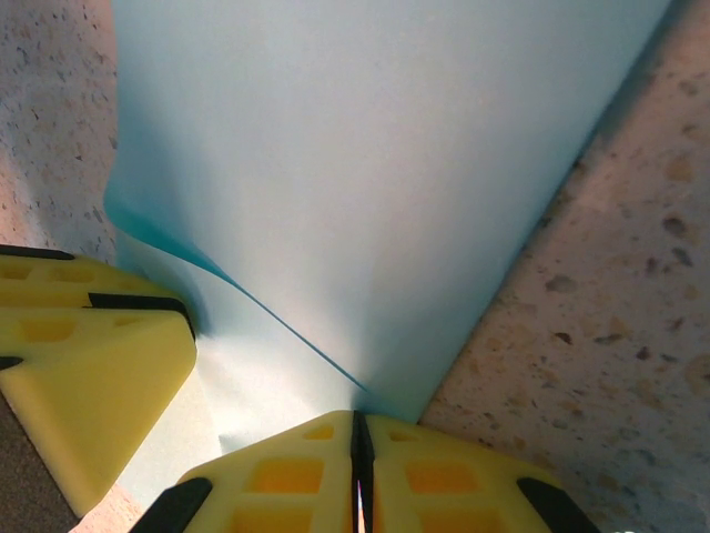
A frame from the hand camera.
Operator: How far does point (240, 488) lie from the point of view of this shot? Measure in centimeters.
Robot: Relative to the camera, point (240, 488) sits at a depth of 6.1 cm.
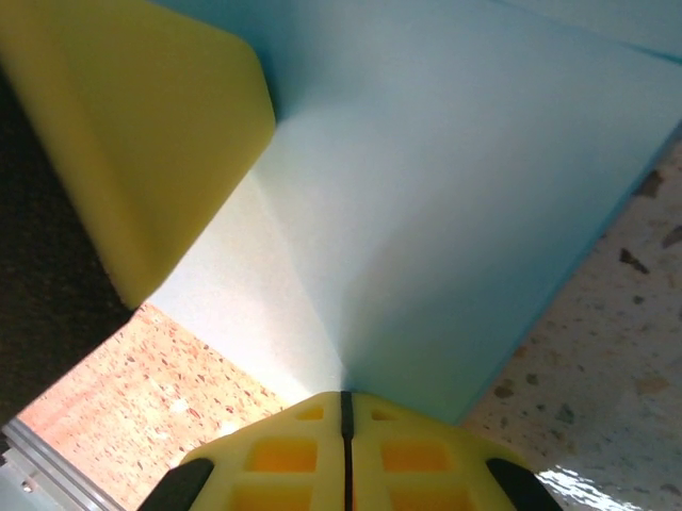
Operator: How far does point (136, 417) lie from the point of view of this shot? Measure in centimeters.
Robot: Relative to the camera, point (136, 417) sits at a depth of 16.2 cm.
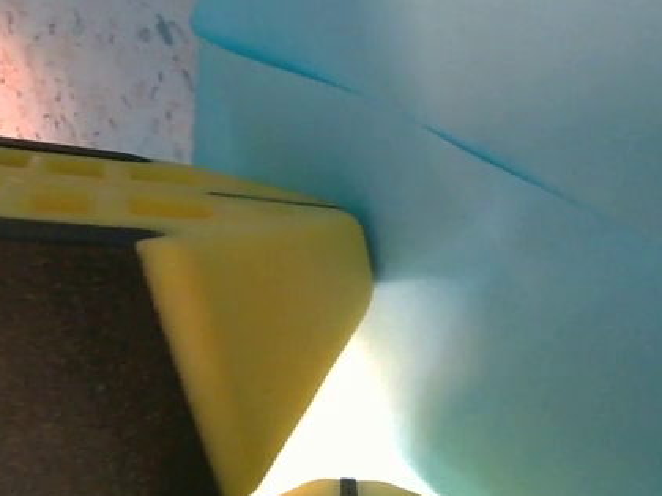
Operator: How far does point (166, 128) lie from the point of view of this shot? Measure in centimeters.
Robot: Relative to the camera, point (166, 128) sits at a depth of 11.7 cm.
